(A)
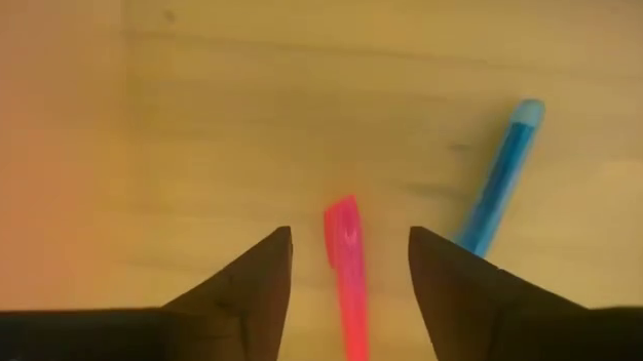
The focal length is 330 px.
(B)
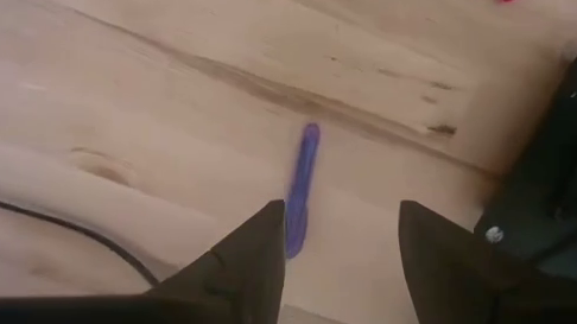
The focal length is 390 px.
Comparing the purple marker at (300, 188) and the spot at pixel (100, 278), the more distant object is the spot at pixel (100, 278).
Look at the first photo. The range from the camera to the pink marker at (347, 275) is 14.3 centimetres.
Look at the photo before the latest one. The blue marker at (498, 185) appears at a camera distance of 12.6 centimetres.
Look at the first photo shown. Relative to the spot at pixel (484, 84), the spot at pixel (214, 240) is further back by 2.1 centimetres.
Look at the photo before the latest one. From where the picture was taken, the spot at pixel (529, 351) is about 5.4 centimetres away.
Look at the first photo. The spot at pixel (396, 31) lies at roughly 12.1 centimetres from the camera.
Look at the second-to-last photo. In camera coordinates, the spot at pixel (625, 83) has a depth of 12.3 centimetres.
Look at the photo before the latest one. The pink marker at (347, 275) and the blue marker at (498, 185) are 7.0 centimetres apart.
